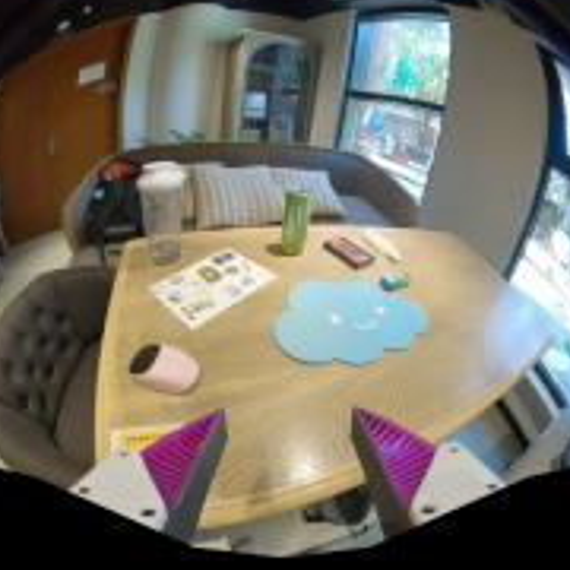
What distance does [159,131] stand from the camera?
2.35 m

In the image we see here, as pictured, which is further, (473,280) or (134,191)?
(134,191)

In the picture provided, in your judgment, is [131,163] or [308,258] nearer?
[308,258]

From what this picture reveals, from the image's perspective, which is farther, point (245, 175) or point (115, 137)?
point (115, 137)

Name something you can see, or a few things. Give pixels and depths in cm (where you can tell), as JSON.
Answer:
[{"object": "green cup", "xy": [296, 223], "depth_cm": 60.3}, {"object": "sofa", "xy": [245, 153], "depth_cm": 153.6}, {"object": "round wooden table", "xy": [277, 413], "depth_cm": 32.8}, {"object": "printed sheet", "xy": [213, 283], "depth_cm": 53.1}, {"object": "grey chair", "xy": [39, 359]}, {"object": "light blue cloud-shaped mouse mat", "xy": [349, 324], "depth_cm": 47.7}]

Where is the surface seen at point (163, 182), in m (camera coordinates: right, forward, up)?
(-0.224, 0.455, 0.195)

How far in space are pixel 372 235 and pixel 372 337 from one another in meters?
0.41

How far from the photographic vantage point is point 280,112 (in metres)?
2.56

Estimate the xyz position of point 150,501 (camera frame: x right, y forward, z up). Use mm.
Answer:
(-44, 60, -69)

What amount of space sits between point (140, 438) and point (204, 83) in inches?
123.05

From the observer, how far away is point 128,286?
0.50 metres

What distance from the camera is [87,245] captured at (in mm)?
1067

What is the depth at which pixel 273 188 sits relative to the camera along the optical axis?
1.42 m

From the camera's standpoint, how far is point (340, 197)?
1.69 m

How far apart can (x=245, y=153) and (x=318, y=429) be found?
1.59 metres

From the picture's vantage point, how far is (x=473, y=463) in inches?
2.72

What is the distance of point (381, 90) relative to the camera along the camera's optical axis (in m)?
1.83

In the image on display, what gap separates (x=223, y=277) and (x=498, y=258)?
4.639ft
